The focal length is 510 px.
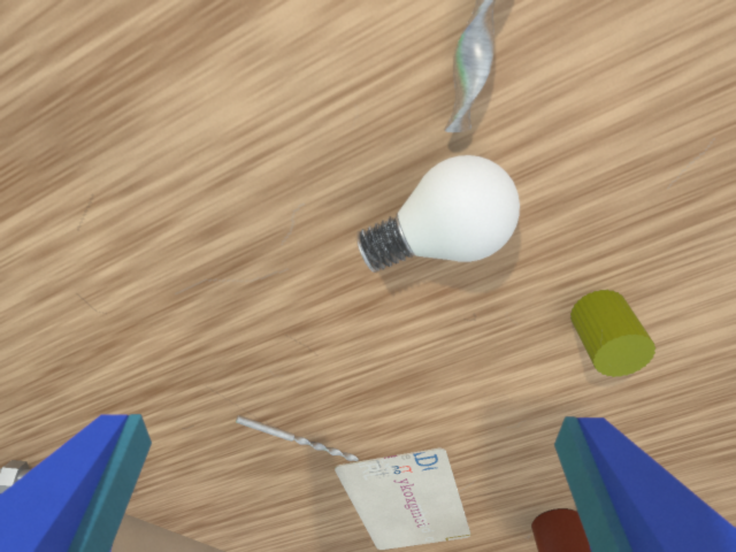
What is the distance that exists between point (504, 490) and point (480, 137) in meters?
0.19

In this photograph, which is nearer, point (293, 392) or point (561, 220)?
point (561, 220)

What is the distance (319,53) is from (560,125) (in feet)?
0.23

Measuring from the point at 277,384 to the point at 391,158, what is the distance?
4.24 inches

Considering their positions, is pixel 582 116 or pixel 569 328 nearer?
pixel 582 116

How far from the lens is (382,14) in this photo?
0.415 feet

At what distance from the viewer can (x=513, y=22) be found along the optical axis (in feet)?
0.42

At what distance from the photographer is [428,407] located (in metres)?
0.22

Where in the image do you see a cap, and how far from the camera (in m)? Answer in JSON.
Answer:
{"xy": [612, 334], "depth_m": 0.164}

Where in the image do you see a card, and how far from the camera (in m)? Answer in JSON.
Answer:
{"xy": [406, 498], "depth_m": 0.258}

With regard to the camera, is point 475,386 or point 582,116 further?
point 475,386

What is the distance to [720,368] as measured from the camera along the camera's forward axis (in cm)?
20.5

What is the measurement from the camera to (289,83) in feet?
0.45

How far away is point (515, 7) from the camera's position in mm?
126

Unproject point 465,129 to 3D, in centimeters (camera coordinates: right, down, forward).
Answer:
(2.6, -4.0, 13.8)

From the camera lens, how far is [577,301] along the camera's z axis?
0.18m

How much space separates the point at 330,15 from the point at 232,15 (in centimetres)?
2.4

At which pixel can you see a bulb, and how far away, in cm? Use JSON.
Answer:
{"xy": [447, 216], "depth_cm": 13.0}

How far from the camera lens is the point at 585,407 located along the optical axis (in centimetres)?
21.8

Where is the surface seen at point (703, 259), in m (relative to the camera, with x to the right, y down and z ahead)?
(0.114, -0.006, 0.172)
